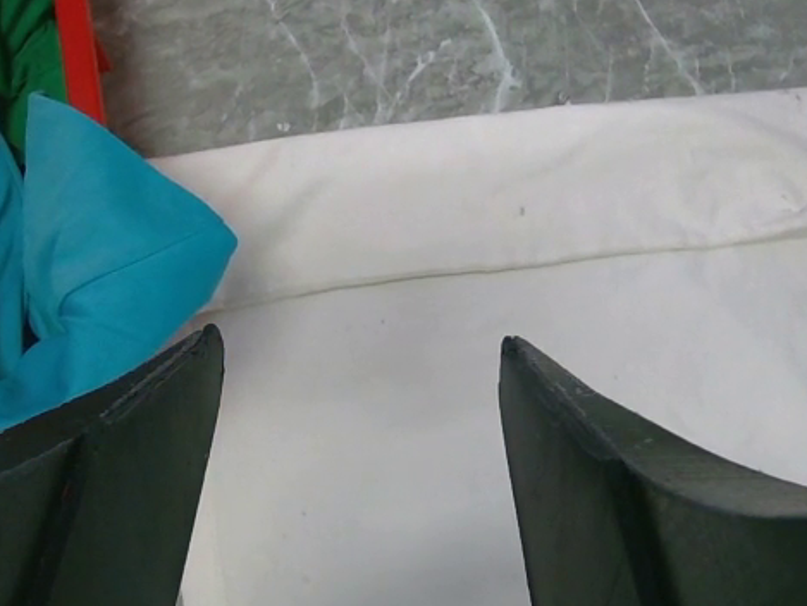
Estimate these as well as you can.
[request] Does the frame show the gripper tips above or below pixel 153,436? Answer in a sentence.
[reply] The gripper tips appear above pixel 153,436 in the frame.
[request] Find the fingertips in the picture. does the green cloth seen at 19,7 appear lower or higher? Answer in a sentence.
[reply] In the picture, the green cloth seen at 19,7 appears higher than the fingertips.
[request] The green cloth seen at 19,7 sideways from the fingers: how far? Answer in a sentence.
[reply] The off-center distance of the green cloth seen at 19,7 from the gripper centerline is 0.201 m left.
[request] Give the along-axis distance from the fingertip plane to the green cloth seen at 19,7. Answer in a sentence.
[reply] Along the gripper's pointing direction, the green cloth seen at 19,7 lies ahead of the fingertips by 0.263 m.
